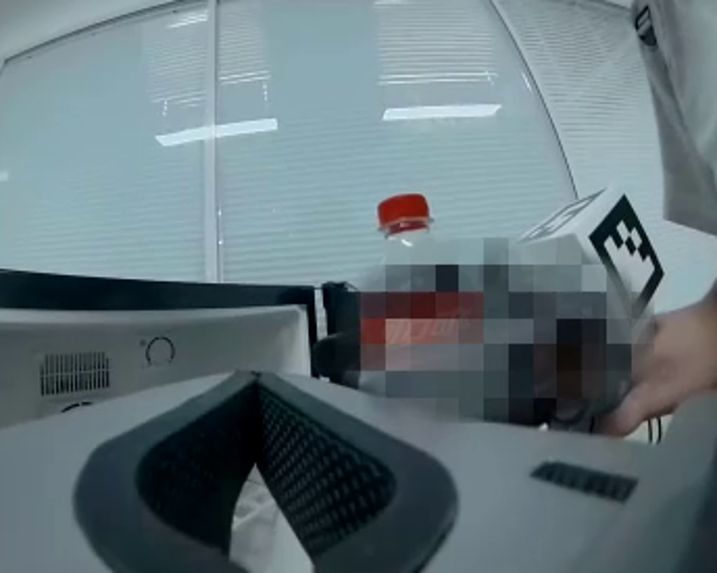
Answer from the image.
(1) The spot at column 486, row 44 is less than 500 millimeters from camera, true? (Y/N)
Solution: N
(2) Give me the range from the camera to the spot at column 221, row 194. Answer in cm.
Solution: 76.3 centimeters
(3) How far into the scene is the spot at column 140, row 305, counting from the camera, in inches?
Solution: 7.0 inches
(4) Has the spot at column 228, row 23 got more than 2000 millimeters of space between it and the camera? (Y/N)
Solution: N
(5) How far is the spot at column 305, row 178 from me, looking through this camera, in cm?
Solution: 80.5 centimeters
